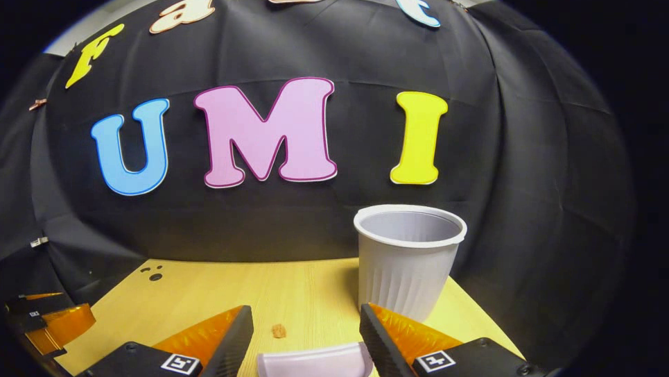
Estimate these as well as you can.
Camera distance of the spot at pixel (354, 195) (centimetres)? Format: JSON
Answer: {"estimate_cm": 64.8}
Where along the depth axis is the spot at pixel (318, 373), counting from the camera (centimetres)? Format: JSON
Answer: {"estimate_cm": 26.4}
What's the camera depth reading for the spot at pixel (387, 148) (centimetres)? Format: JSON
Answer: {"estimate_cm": 62.0}
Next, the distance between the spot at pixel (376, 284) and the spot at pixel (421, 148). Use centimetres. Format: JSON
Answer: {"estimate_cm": 46.6}
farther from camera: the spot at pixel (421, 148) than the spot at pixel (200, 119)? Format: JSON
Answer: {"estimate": true}
